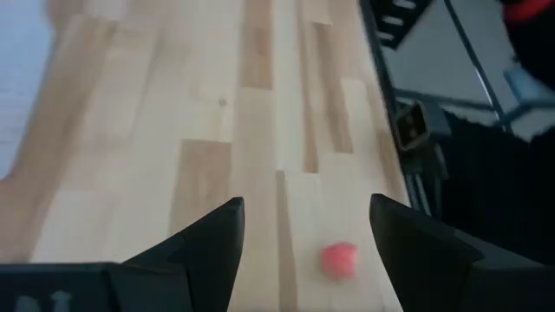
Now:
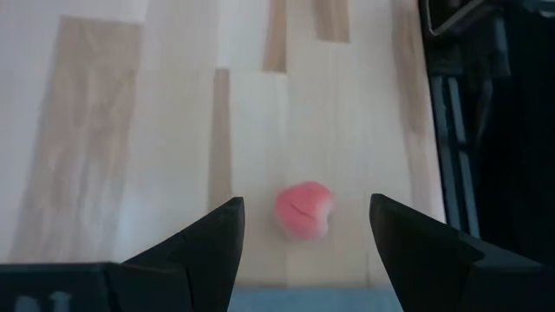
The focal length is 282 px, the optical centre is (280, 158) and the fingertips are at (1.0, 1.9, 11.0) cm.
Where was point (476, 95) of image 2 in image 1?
[432, 186]
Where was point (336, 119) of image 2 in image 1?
[351, 202]
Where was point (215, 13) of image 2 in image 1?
[272, 135]
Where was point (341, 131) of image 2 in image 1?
[355, 209]
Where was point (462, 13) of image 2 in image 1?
[418, 141]
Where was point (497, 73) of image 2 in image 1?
[442, 175]
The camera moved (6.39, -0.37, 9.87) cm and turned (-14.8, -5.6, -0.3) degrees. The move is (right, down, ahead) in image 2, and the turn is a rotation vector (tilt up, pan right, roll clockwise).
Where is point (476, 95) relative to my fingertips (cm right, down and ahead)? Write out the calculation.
Same point in image 1: (432, 186)
Lens distortion: small
Corrected for the turn = (432, 186) rotated by (14.8, 5.6, 0.3) degrees = (471, 113)
Shift in y = 113 - 95 = 18 px
Pixels from centre = 113 - 158 = -45 px
Depth = (focal length * move down - pixels from centre * move ahead) / shift = (282 * (-0.37) - (-45) * 9.87) / 18 = (-104.34 - (-444.15)) / 18 = 339.81 / 18 = 18.9 cm
Right of the camera ≈ 13.3 cm
Down from the camera ≈ -4.3 cm
Offset = (right, down, depth) - fingertips = (13.3, -4.3, 18.9) - (1.0, 1.9, 11.0) = (12.3, -6.2, 7.9) cm
Between the fingers? no
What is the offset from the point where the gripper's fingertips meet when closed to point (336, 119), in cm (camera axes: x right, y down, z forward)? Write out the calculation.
Same point in image 1: (351, 202)
Lens distortion: small
Corrected for the turn = (351, 202) rotated by (14.8, 5.6, 0.3) degrees = (381, 129)
Shift in x = 381 - 336 = 45 px
Pixels from centre = 381 - 280 = 101 px
Depth = (focal length * move right - pixels from centre * move ahead) / shift = (282 * 6.39 - 101 * 9.87) / 45 = (1801.98 - 996.87) / 45 = 805.11 / 45 = 17.9 cm
Right of the camera = (x - centre x) * depth / focal length = (336 - 280) * 17.9 / 282 = 3.6 cm
Down from the camera = (y - centre y) * depth / focal length = (119 - 158) * 17.9 / 282 = -2.5 cm
Offset = (right, down, depth) - fingertips = (3.6, -2.5, 17.9) - (1.0, 1.9, 11.0) = (2.6, -4.4, 6.9) cm
Between the fingers? no
